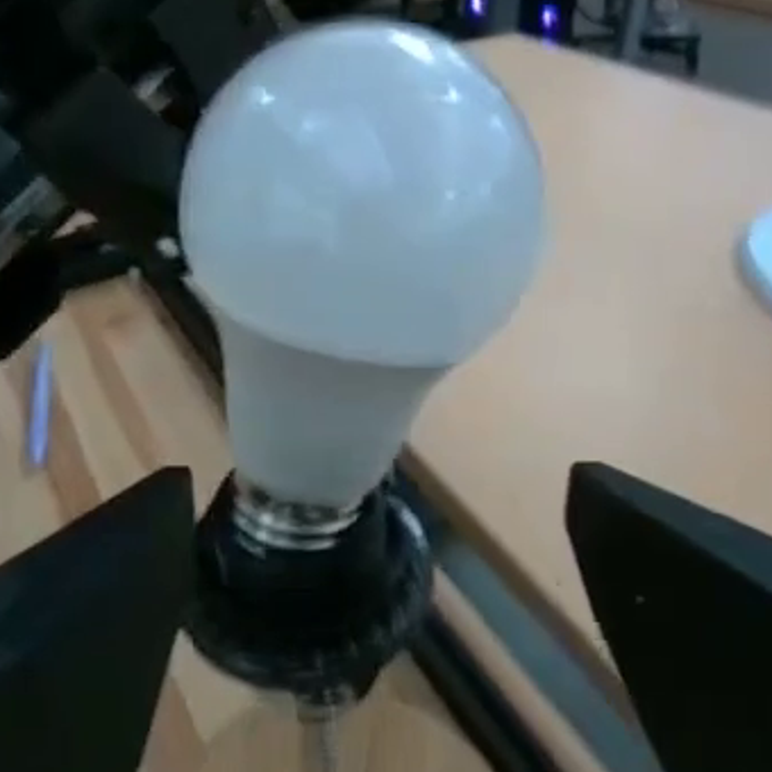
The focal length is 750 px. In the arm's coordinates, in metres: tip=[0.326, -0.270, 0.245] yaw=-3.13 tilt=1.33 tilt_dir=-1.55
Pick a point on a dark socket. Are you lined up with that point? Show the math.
Dark socket: at (303, 582)
Going straight down, the gripper lands: below the picture
Offset right in the picture ≈ -0.019 m
Offset up in the picture ≈ 0.032 m
Picture right, in the arm's axes = (cos(yaw), sin(yaw)) = (cos(-3.13), sin(-3.13)) = (-1.000, -0.012)
Picture up, in the arm's axes = (-sin(yaw), cos(yaw)) = (0.012, -1.000)
Move = offset right × picture right + offset up × picture up = -0.019 × (-1.000, -0.012) + 0.032 × (0.012, -1.000) = (0.019, -0.032) m
New position = tip + move = (0.326, -0.270) + (0.019, -0.032) = (0.345, -0.302) m
Length of the move = √(0.019² + (-0.032)²) = 0.037 m
Lined up (within 0.02 m)? 0.037 ≥ 0.02, so no
